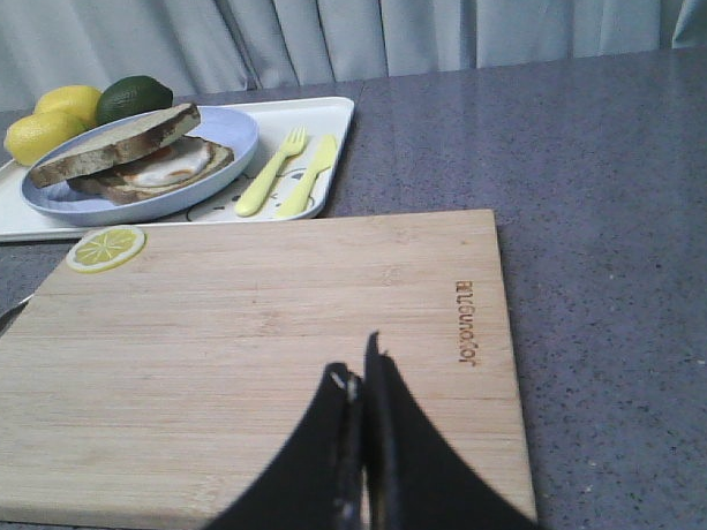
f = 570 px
- Is point <155, 331> or point <9, 24> the nearer one? Answer in a sentence.
- Of point <155, 331> and point <9, 24>, the shallower in depth is point <155, 331>.
- What's the camera depth reading for point <464, 444> (cm)? Answer in a sentence.
- The image puts point <464, 444> at a depth of 26.6 cm.
- camera to point <472, 174> longer than camera to point <174, 42>? Reply YES or NO.
- NO
- Judging from the image, how far is point <205, 81> from point <472, 174> (cm)? Answer in a sentence.
- The 3D distance between point <205, 81> and point <472, 174> comes to 45.7 cm.
